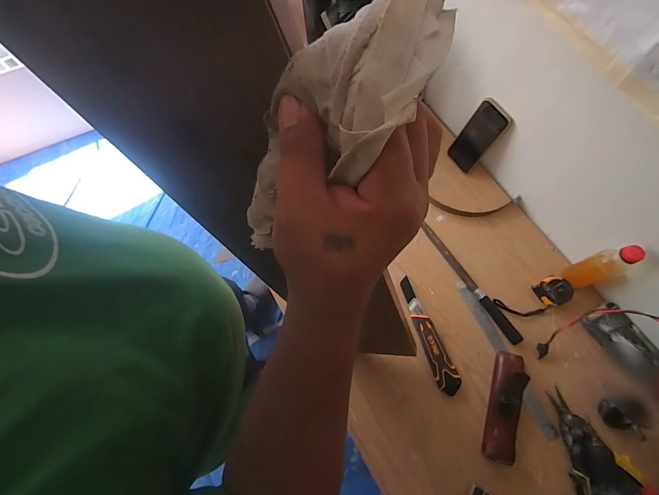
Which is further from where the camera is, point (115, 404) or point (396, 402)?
point (396, 402)

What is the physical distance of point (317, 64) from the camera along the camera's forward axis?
0.490ft

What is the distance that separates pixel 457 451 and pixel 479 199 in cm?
53.6

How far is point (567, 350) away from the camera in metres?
0.677

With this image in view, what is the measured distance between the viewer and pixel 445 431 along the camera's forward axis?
0.615 m

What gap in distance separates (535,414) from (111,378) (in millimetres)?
727

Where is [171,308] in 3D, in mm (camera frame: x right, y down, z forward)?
(-142, 55, 295)

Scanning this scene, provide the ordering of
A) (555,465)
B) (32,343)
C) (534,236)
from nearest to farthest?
(32,343)
(555,465)
(534,236)

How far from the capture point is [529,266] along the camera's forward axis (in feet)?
2.464

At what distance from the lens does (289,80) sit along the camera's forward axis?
15.6 cm

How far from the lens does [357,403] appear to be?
2.182 feet

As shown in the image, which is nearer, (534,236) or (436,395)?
(436,395)

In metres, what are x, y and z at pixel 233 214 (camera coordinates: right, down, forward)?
(-0.091, -0.031, 0.311)

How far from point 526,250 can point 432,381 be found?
1.239ft

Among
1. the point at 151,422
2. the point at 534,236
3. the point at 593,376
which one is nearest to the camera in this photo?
the point at 151,422

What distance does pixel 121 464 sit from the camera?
7.62 inches

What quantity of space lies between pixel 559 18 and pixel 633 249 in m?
0.395

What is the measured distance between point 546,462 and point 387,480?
290mm

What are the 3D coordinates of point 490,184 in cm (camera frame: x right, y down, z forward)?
(39.2, -15.3, 80.2)

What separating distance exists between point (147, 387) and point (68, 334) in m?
0.060

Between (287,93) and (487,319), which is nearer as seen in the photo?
(287,93)

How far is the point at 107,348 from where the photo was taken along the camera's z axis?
0.719 feet

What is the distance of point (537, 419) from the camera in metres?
0.632
